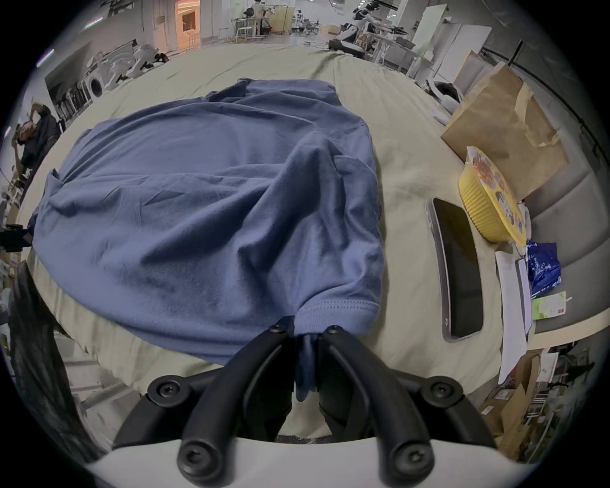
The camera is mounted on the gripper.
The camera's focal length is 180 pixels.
Query: depth of the dark phone
Result: I'd estimate 5.9 in.
Query: Ranking the surface at (308, 402) and the surface at (399, 192) by distance from the camera, which comes out farther?
Result: The farther one is the surface at (399, 192).
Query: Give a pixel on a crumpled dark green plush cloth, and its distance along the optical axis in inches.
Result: I don't see a crumpled dark green plush cloth.
Query: how far away is the surface at (251, 321) from the camera in this shot
Result: 4.4 in, roughly.
